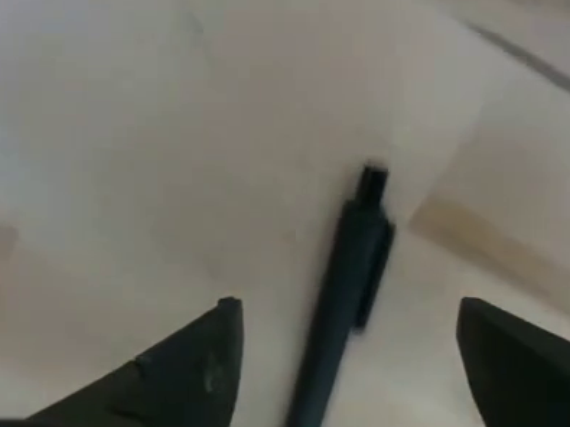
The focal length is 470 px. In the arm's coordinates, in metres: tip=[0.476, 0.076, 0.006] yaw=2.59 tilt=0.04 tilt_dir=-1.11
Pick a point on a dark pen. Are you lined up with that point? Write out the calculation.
Dark pen: pixel (334, 326)
Going straight down, the gripper lands at: (360, 306)
Gap right in the image ≈ -0.007 m
Gap up in the image ≈ -0.006 m
Image right, in the arm's axes = (cos(yaw), sin(yaw)) = (cos(2.59), sin(2.59)) = (-0.852, 0.524)
Image up, in the arm's axes = (-sin(yaw), cos(yaw)) = (-0.524, -0.852)
Move = gap right · image right + gap up · image up = -0.007 · (-0.852, 0.524) + (-0.006) · (-0.524, -0.852) = (0.009, 0.001) m
Target = tip + move = (0.476, 0.076) + (0.009, 0.001) = (0.485, 0.077) m
Length of the move = √(0.009² + 0.001²) = 0.009 m
Lined up (within 0.02 m)? 0.009 < 0.02, so yes
